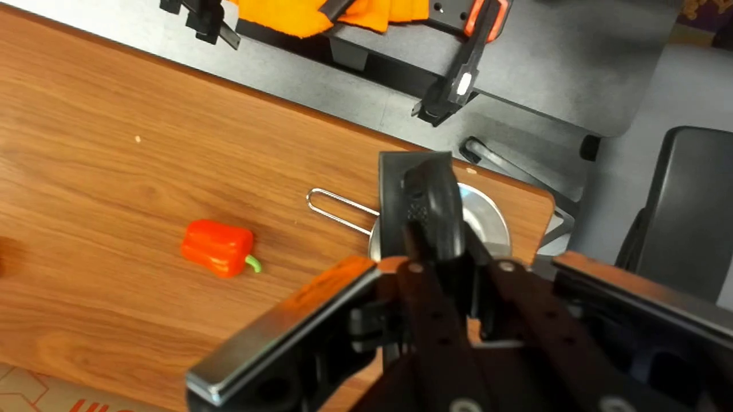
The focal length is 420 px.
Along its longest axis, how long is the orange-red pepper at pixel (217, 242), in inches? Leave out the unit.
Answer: 2.5
